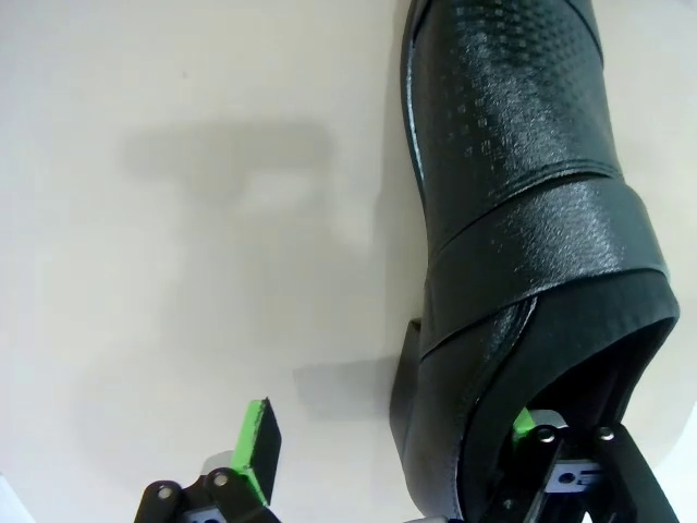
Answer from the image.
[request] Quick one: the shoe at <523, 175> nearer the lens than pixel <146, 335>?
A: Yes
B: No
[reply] A
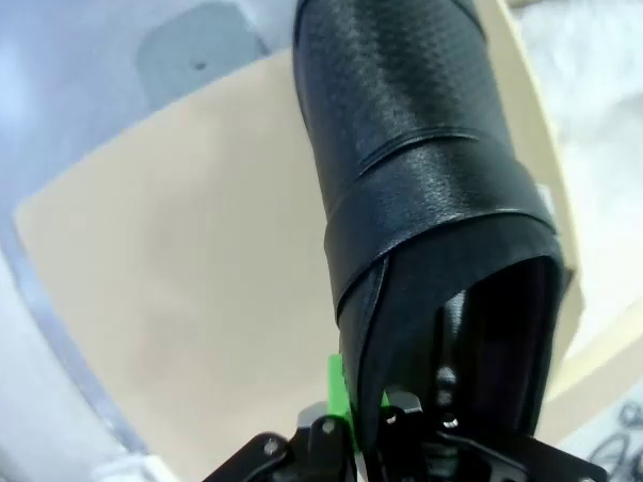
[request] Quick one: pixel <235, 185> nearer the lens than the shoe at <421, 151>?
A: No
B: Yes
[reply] A
